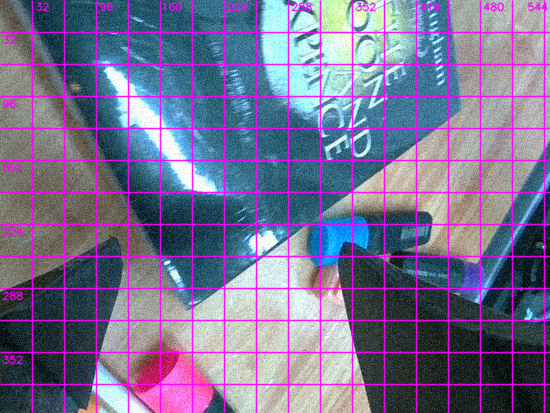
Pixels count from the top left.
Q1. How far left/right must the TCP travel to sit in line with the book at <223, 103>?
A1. Left: 0.3 cm.

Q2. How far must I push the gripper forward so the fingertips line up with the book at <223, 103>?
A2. Approximately 4.8 cm.

